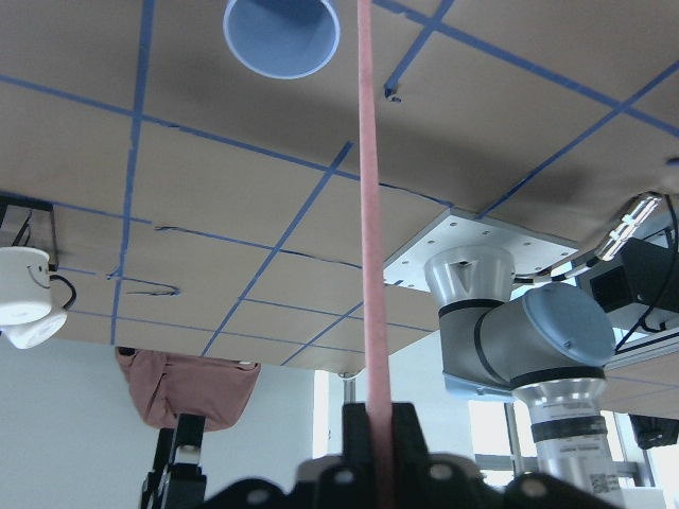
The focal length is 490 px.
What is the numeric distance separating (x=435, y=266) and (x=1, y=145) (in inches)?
24.92

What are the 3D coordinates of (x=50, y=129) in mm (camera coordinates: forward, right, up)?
(575, -340, 146)

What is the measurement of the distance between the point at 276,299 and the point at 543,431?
586 mm

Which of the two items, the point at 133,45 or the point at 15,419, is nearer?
the point at 133,45

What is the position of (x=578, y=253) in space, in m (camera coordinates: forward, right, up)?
(0.822, 0.395, 0.001)

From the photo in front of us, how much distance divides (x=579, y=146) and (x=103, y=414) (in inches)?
88.36

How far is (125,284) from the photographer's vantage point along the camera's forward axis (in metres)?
0.97

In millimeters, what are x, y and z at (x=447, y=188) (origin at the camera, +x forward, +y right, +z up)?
(672, 144, 90)

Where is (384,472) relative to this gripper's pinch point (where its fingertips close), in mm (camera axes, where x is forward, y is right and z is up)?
(-25, 0, -2)

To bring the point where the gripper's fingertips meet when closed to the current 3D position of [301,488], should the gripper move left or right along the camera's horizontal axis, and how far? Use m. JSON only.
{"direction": "left", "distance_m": 0.021}

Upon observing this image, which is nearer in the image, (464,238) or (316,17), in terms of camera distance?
(316,17)

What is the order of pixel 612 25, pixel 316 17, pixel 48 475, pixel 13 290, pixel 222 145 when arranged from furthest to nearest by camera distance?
pixel 48 475 → pixel 13 290 → pixel 222 145 → pixel 612 25 → pixel 316 17

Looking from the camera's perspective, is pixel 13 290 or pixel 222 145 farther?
pixel 13 290

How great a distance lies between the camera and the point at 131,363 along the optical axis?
7.203ft

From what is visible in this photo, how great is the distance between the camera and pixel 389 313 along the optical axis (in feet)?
3.59

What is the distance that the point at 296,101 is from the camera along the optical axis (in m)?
0.53

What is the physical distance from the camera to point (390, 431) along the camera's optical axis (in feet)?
0.47

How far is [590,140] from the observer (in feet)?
1.92

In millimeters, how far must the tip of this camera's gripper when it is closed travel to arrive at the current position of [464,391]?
616

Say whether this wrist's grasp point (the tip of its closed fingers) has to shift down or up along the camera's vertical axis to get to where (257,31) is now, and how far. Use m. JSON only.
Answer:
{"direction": "up", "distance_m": 0.229}

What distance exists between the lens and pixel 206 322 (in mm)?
1157

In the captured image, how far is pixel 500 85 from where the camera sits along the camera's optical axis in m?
0.51

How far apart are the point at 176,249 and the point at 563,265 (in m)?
0.66

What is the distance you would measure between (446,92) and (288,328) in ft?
2.59

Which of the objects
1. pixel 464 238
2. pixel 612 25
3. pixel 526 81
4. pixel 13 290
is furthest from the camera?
pixel 464 238

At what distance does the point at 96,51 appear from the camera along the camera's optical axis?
1.565ft

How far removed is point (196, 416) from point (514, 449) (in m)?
1.58
